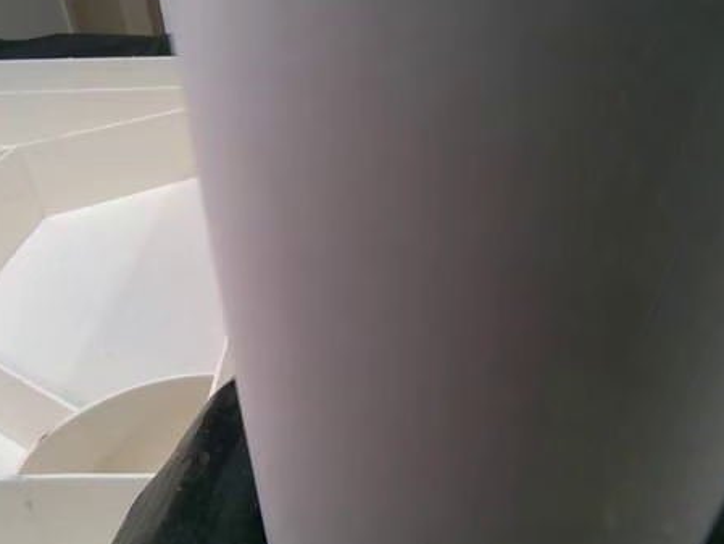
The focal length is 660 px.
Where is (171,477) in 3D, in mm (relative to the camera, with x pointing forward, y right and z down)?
(65, -19, 21)

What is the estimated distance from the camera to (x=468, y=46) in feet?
0.143

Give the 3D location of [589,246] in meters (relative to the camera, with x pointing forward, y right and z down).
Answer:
(0.048, 0.017, -0.002)

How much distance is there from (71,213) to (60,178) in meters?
0.016

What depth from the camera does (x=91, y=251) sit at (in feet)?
0.836

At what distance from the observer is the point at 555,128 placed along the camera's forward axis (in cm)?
4.5

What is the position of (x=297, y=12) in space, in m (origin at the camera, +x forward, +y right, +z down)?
(0.046, -0.004, -0.018)

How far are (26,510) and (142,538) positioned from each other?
0.285ft

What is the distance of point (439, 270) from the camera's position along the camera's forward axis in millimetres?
51

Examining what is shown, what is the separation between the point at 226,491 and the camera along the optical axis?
2.44 inches

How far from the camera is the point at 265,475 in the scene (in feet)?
0.197

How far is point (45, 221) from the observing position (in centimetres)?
27.9

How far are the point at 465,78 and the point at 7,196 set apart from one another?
0.877 feet

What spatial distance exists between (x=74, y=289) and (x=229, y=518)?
0.632 ft

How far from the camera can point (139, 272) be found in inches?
9.41

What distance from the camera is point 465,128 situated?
0.151 feet
